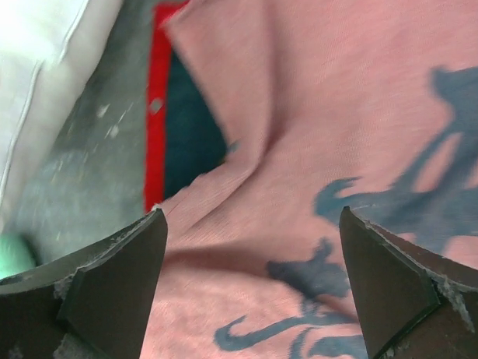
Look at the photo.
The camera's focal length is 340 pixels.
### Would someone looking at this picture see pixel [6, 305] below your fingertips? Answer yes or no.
yes

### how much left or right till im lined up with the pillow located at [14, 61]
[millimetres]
157 mm left

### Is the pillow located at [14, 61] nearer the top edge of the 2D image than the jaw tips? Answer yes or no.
yes

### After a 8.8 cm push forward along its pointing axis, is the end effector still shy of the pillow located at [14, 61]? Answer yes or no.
yes

